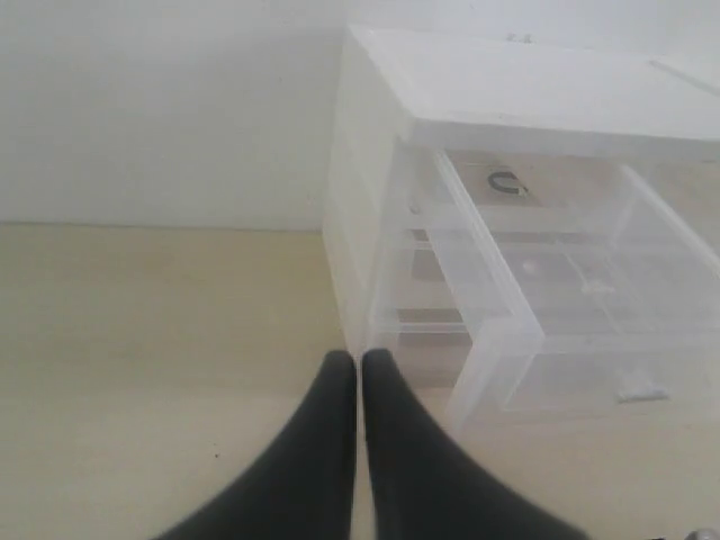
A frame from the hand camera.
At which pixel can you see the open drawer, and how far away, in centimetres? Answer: <585, 304>, 44.7 centimetres
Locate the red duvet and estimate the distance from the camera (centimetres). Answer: No red duvet visible.
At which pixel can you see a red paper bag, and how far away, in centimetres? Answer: No red paper bag visible.
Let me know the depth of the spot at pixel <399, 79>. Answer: 39.1 centimetres.
